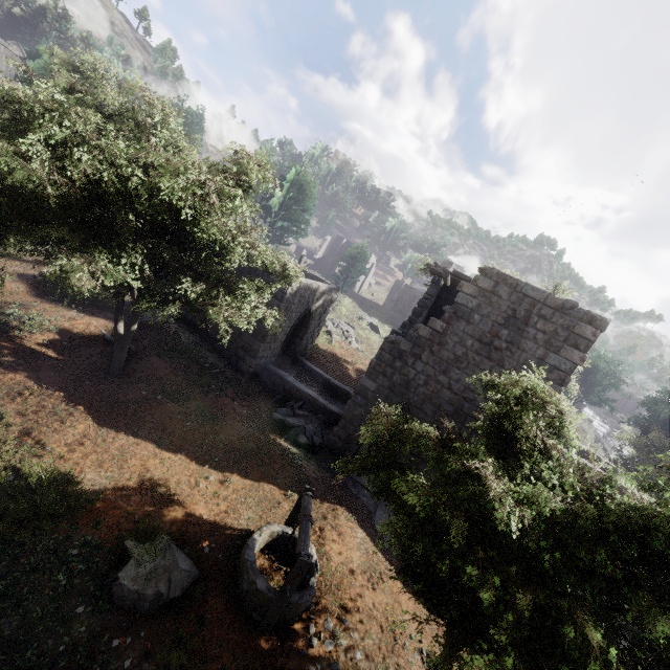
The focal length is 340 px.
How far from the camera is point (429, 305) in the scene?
16078 mm

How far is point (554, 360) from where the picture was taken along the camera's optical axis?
36.3 feet

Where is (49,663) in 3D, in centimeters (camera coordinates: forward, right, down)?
(548, -467, 537)

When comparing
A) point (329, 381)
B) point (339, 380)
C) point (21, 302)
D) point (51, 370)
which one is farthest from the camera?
point (339, 380)

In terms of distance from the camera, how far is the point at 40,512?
22.7ft

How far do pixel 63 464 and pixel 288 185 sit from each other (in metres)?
26.7

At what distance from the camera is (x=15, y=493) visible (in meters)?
6.70

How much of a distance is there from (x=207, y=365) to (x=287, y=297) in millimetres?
4522

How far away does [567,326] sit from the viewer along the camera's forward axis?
10969 mm

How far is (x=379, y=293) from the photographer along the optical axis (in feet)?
200

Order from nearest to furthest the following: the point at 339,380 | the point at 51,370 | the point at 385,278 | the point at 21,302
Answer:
the point at 51,370 → the point at 21,302 → the point at 339,380 → the point at 385,278

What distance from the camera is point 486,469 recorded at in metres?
4.80

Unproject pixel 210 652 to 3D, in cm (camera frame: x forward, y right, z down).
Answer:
(654, -242, 620)

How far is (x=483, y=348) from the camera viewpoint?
39.1 feet

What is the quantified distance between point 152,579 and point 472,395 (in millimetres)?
10529

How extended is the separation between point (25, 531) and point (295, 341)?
13.3 meters

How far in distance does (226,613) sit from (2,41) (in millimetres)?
43021

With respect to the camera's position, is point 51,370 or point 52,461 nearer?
point 52,461

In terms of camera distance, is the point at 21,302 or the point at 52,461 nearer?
the point at 52,461

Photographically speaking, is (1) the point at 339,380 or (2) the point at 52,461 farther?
(1) the point at 339,380

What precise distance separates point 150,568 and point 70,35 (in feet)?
310

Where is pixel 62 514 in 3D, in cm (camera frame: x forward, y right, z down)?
(715, -582, 383)

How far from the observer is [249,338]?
15.4 m
